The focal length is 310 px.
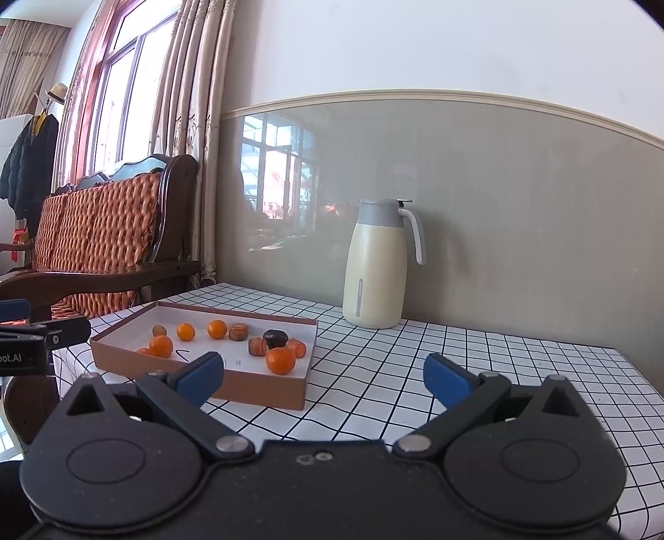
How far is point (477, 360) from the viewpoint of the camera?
1.692 ft

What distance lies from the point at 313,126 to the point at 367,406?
0.73 meters

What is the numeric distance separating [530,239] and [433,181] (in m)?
0.27

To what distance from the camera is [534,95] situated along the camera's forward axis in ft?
1.78

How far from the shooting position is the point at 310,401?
38.8 cm

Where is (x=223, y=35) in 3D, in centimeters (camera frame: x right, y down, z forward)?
(-35.5, -86.5, 78.7)

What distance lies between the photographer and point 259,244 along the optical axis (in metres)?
0.93

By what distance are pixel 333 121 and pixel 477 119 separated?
14.92 inches

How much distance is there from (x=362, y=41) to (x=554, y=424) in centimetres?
98.2

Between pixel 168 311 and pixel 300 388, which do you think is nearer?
pixel 300 388

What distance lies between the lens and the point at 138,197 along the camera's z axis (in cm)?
87.5

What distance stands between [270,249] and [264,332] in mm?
434

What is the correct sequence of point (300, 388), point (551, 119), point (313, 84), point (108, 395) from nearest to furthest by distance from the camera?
point (108, 395), point (300, 388), point (551, 119), point (313, 84)

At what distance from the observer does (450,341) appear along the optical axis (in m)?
0.60

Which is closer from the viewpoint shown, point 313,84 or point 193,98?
point 313,84

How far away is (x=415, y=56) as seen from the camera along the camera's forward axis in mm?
651

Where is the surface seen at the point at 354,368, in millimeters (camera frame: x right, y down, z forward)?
(48, 137, 485)

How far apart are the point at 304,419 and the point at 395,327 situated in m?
0.38

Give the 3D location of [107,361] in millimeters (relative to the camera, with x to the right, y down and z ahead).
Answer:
(-323, 116, 369)

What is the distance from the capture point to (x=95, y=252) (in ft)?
3.15

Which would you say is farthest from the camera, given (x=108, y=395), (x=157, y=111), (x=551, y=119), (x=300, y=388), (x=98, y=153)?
(x=98, y=153)

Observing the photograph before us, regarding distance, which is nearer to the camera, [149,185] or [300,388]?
[300,388]

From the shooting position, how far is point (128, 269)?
2.380 feet
